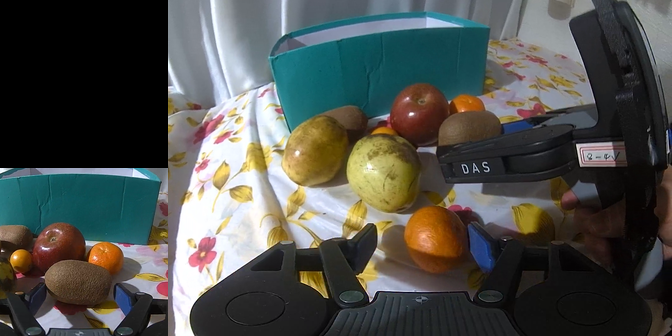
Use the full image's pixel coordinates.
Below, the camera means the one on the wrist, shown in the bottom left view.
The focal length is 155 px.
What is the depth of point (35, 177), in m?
0.195
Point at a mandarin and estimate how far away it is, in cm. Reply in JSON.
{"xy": [105, 256], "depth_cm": 17.6}
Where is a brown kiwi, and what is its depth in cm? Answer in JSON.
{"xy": [78, 282], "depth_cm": 13.6}
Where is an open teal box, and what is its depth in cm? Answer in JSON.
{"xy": [73, 206], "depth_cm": 21.8}
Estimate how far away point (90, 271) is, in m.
0.137
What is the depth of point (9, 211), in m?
0.235
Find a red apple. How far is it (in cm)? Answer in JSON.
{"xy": [59, 246], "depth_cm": 17.2}
